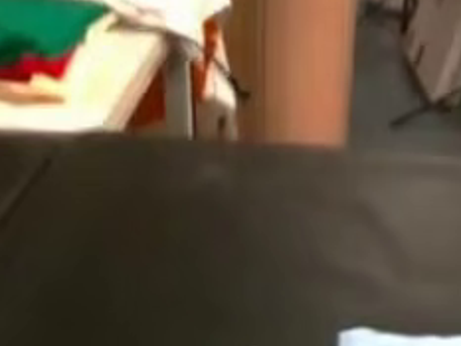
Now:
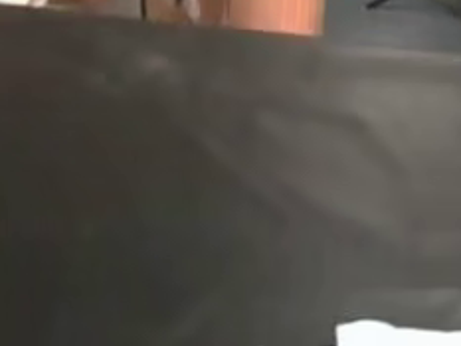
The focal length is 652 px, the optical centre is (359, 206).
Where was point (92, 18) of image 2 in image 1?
[166, 139]
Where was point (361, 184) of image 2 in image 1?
[373, 253]
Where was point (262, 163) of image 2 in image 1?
[298, 239]
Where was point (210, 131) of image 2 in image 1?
[260, 218]
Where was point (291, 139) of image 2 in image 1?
[320, 222]
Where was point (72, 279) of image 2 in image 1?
[166, 317]
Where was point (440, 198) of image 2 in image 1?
[433, 261]
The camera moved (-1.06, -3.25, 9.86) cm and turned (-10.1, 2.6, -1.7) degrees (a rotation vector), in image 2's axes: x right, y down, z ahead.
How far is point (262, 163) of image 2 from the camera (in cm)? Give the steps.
Match in image 1: (298, 239)
Lens distortion: small
Corrected for the turn = (298, 239) rotated by (10.1, -2.6, 1.7) degrees = (268, 121)
Parallax in y = 121 - 163 = -42 px
Pixels from centre = 121 - 206 = -85 px
Depth = (focal length × move down - pixels from centre × move ahead) / parallax = (652 × (-3.25) - (-85) × 9.86) / (-42) = (-2119 - (-838.1)) / (-42) = -1280.9 / (-42) = 30.5 cm
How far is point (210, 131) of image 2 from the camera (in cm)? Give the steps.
Match in image 1: (260, 218)
Lens distortion: small
Corrected for the turn = (260, 218) rotated by (10.1, -2.6, 1.7) degrees = (229, 98)
Parallax in y = 98 - 131 = -33 px
Pixels from centre = 98 - 206 = -108 px
Depth = (focal length × move down - pixels from centre × move ahead) / parallax = (652 × (-3.25) - (-108) × 9.86) / (-33) = (-2119 - (-1064.88)) / (-33) = -1054.12 / (-33) = 31.9 cm
